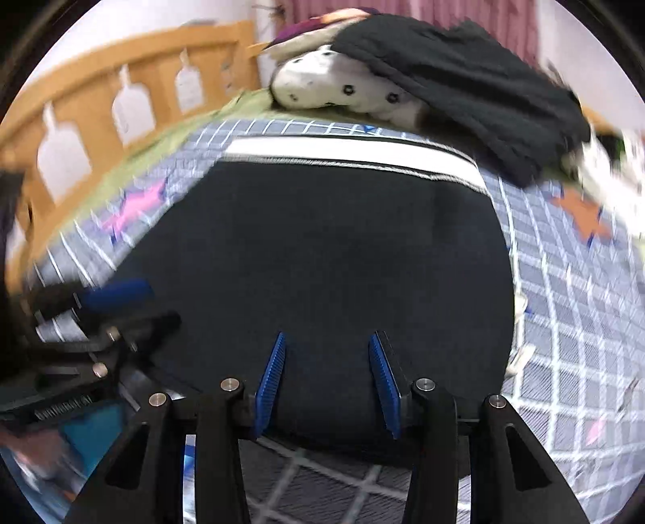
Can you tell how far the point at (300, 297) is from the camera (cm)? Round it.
Roughly 14 cm from the viewpoint.
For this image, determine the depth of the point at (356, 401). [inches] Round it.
It's roughly 4 in from the lens.
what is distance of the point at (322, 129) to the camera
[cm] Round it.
39 cm from the camera.
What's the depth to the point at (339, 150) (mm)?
Depth: 220 mm.
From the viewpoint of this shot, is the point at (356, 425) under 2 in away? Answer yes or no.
No.
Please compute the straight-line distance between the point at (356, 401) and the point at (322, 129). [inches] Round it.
approx 17 in
